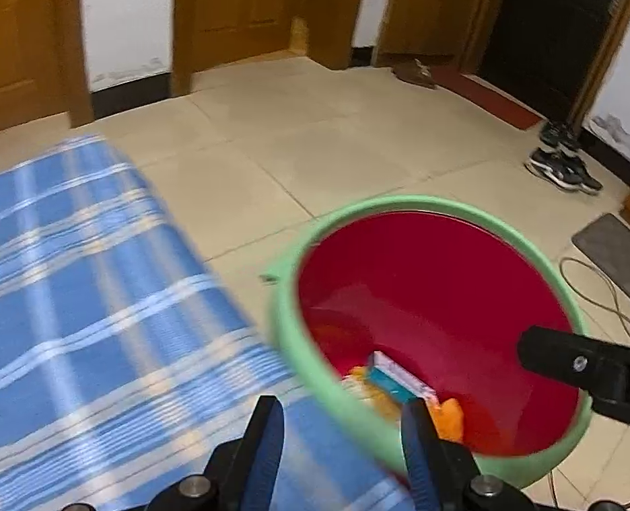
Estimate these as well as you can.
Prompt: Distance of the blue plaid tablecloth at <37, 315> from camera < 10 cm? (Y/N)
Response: N

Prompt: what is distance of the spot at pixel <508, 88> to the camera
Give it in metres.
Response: About 2.351 m

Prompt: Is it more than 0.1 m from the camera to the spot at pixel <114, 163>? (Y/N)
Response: Y

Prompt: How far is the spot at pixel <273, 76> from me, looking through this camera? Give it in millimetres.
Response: About 1871 mm

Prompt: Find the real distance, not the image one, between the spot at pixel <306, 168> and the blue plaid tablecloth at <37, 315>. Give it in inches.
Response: About 45.9 in

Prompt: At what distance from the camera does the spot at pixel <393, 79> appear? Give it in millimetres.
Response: About 2074 mm

